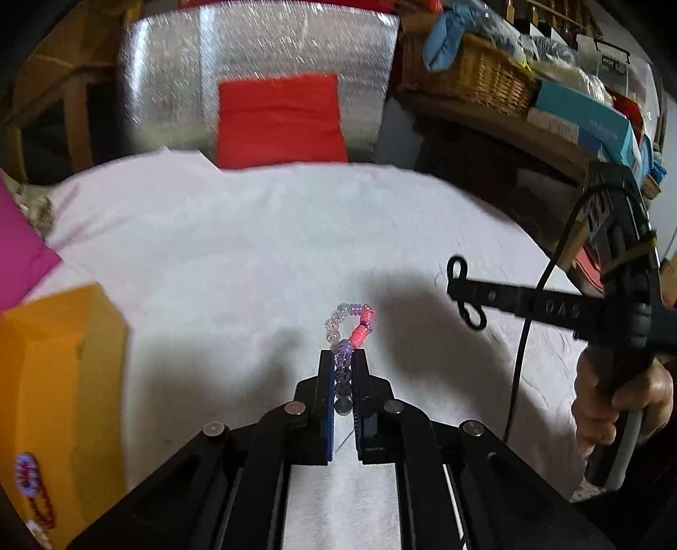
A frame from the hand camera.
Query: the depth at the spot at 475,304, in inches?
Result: 6.6 in
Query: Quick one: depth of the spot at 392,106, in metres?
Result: 0.831 m
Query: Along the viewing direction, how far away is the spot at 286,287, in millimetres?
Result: 263 mm
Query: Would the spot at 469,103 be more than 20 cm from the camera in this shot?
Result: Yes
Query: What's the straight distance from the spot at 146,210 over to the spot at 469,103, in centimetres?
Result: 81.5 cm
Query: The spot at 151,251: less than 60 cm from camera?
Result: Yes
